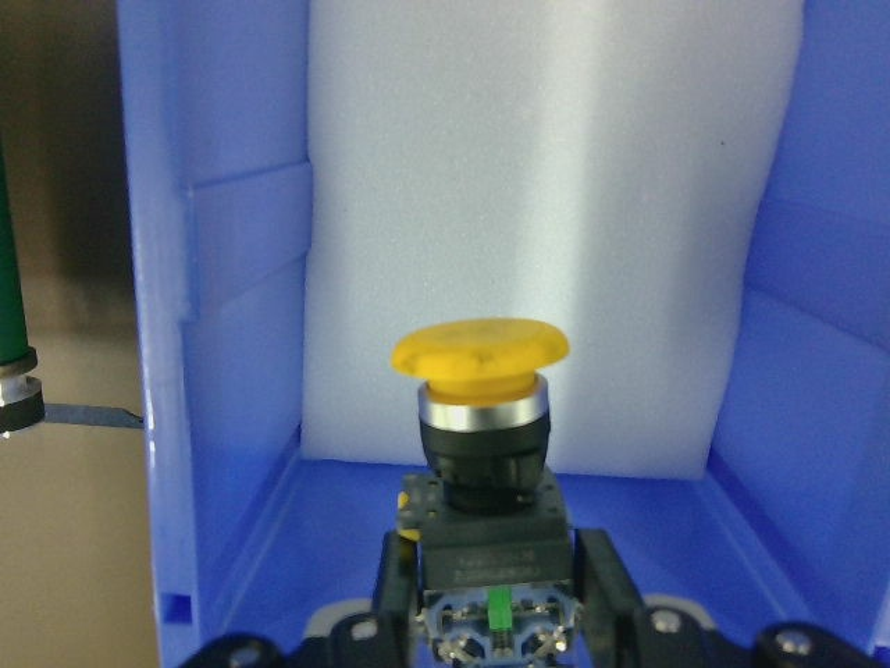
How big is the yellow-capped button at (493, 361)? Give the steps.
Real span: about 3.7 cm
Edge pixels: (392, 361), (554, 361)
Span in the image = 554 - 392 = 162 px
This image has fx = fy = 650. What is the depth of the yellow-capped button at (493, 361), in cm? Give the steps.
Distance = focal length * real span / span in the image = 650 * 3.7 / 162 = 14.8 cm
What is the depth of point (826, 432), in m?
0.20
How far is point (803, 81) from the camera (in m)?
0.23
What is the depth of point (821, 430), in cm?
20.6
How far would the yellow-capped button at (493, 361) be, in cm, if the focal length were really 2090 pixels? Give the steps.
Distance = focal length * real span / span in the image = 2090 * 3.7 / 162 = 47.7 cm
